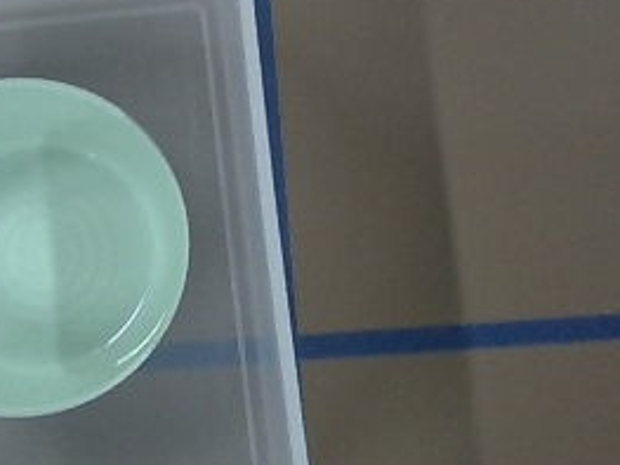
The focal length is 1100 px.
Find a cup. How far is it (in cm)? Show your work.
Position in the image: (20, 223)
Edge pixels: (18, 79), (18, 416)
Span in the image = 416 - 79 = 337 px
Actual span: about 12.0 cm
Distance from the camera = focal length * actual span / span in the image = 1100 * 12.0 / 337 = 39.2 cm
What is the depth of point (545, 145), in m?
0.434
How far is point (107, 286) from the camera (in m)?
0.429
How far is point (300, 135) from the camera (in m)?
0.437
